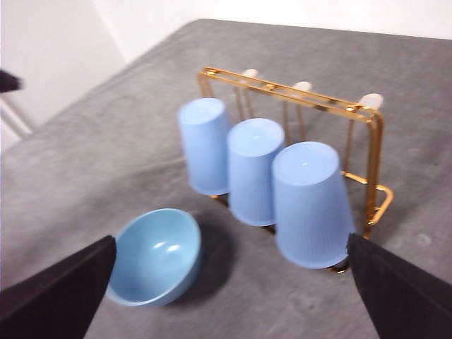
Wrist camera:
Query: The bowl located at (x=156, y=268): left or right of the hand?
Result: left
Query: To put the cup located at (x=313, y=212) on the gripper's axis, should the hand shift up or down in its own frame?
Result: down
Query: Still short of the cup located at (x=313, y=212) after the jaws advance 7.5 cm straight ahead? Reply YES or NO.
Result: YES
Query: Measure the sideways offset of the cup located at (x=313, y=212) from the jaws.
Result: 7.0 cm right
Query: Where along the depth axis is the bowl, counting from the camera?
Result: 40.9 cm
